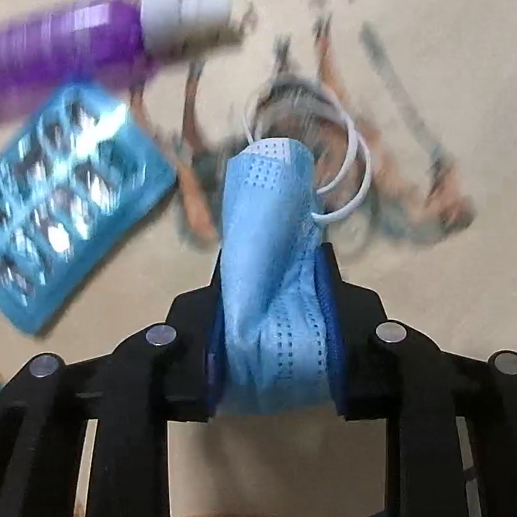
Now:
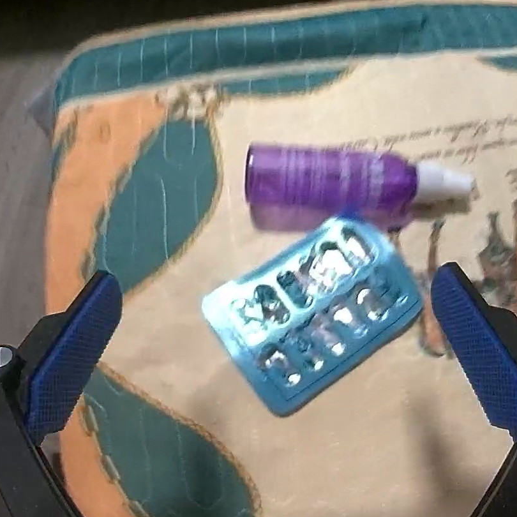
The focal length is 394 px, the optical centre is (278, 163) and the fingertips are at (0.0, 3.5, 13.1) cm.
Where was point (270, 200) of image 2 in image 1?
out of view
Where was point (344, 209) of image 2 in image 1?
[72, 78]
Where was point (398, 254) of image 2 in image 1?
[136, 118]
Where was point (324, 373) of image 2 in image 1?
[58, 282]
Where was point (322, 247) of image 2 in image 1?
[47, 130]
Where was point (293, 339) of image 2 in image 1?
[19, 246]
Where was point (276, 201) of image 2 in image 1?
[2, 89]
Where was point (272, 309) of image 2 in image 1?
[0, 215]
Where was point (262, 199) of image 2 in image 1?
out of view
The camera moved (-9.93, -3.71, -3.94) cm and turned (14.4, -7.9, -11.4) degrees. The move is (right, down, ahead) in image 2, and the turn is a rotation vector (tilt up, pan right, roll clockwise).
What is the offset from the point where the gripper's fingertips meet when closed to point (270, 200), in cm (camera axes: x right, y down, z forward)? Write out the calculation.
Same point in image 1: out of view, so can't triangulate
Depth ≈ 20.1 cm
Right of the camera = (x - centre x) * depth / focal length = (270 - 278) * 20.1 / 394 = -0.4 cm
Down from the camera = (y - centre y) * depth / focal length = (200 - 163) * 20.1 / 394 = 1.9 cm
Offset = (right, down, depth) - fingertips = (-0.4, 1.9, 20.1) - (0.0, 3.5, 13.1) = (-0.4, -1.6, 7.0) cm
Between the fingers? no
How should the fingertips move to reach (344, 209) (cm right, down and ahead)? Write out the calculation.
Same point in image 1: (72, 78)
Lens distortion: too large to triangulate
Depth ≈ 20.4 cm
Right of the camera = (x - centre x) * depth / focal length = (344 - 278) * 20.4 / 394 = 3.4 cm
Down from the camera = (y - centre y) * depth / focal length = (209 - 163) * 20.4 / 394 = 2.4 cm
Offset = (right, down, depth) - fingertips = (3.4, 2.4, 20.4) - (0.0, 3.5, 13.1) = (3.4, -1.1, 7.3) cm
Between the fingers? no
